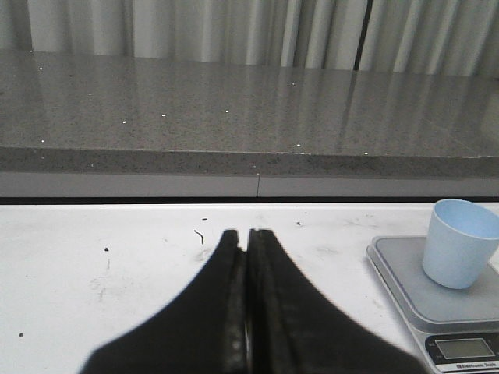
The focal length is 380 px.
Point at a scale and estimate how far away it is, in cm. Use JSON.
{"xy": [453, 323], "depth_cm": 40.0}
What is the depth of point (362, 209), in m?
0.65
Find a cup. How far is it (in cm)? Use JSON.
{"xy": [454, 260], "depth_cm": 41.6}
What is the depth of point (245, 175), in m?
0.61
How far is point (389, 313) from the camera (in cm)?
44.9
